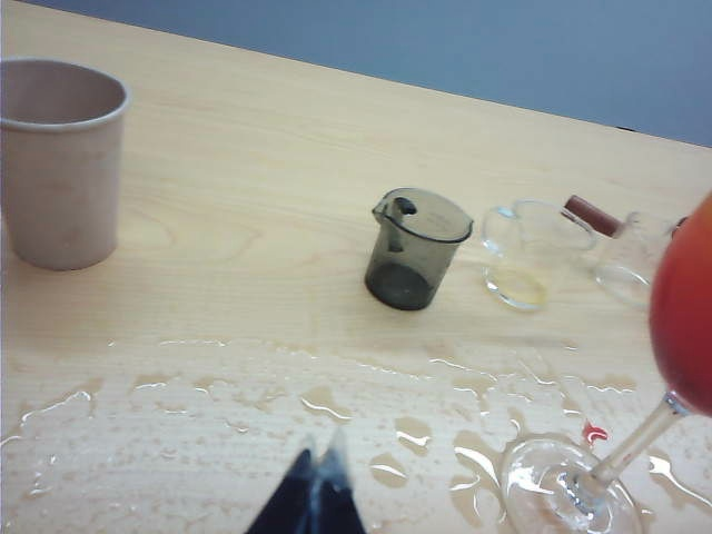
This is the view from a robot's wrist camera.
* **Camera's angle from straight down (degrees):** 52°
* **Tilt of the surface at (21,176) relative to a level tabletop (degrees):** 82°
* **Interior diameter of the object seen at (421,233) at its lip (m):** 0.05 m
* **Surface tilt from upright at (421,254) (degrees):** 9°
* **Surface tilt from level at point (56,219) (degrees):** 83°
